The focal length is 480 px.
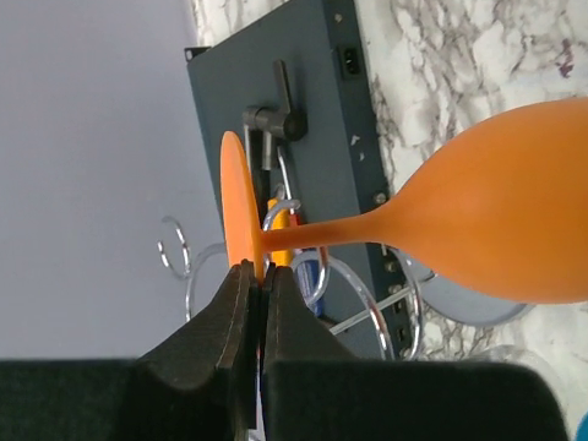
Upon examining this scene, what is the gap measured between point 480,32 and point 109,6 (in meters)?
0.501

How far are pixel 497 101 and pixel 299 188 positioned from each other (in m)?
0.221

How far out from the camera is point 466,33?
37.2 cm

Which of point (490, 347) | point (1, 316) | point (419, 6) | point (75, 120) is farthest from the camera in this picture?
point (75, 120)

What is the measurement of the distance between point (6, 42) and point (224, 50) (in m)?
0.268

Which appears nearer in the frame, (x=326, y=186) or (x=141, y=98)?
(x=326, y=186)

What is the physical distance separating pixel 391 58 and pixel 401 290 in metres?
0.221

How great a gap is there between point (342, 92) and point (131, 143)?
35.0cm

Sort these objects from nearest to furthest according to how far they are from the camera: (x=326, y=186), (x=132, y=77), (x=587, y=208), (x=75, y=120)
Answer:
(x=587, y=208), (x=326, y=186), (x=75, y=120), (x=132, y=77)

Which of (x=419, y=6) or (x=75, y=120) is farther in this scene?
(x=75, y=120)

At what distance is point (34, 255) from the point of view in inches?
23.48

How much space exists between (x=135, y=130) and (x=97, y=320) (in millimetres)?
264

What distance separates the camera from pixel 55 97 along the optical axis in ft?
1.985

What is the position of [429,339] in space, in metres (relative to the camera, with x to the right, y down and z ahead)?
(0.136, 0.120, 0.486)

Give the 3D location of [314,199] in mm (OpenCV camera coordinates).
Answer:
(21, -22, 504)

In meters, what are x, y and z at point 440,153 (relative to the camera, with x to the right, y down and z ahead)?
(0.054, -0.025, 0.178)

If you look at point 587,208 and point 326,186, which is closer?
point 587,208

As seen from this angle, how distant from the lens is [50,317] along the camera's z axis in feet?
1.995

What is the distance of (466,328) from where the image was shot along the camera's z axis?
445 millimetres

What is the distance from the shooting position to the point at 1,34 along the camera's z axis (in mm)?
568

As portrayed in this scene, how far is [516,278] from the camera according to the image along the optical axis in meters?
0.162

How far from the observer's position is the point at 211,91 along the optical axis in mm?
618

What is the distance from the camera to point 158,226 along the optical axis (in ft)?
2.254
